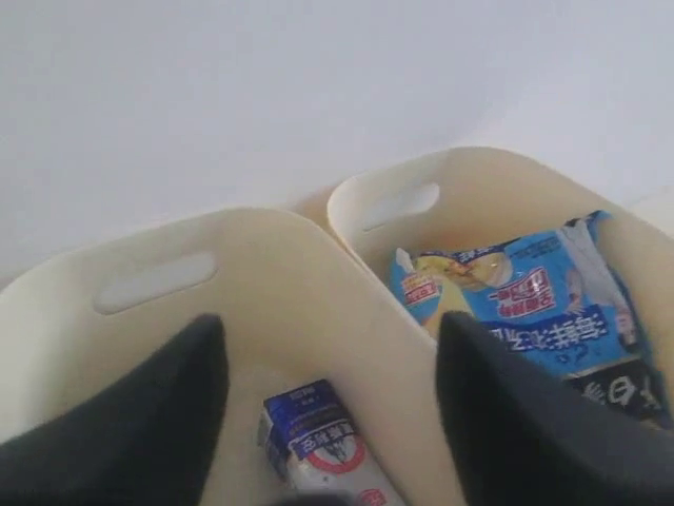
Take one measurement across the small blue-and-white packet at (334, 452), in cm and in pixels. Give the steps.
Physical size ≈ 4.9 cm
Edge pixels: (287, 482), (362, 436)
Apparent size = √((362 − 287)² + (482 − 436)²) = 88 px
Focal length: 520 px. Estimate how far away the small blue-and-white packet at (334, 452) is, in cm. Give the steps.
Depth = focal length × physical size / apparent size = 520 × 4.9 / 88 = 29.0 cm
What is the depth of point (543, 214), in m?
0.39
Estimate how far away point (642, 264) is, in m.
0.34
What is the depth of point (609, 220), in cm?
35.6
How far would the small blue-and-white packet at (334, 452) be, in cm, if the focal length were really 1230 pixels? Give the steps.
Depth = focal length × physical size / apparent size = 1230 × 4.9 / 88 = 68.5 cm
